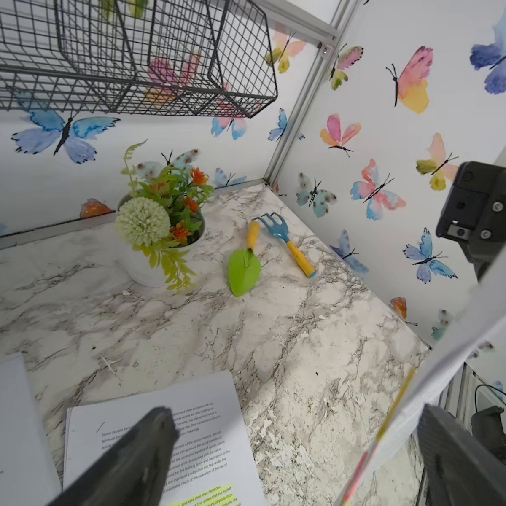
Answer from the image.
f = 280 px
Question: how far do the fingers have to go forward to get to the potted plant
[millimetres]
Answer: Approx. 296 mm

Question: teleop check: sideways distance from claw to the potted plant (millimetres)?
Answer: Left 175 mm

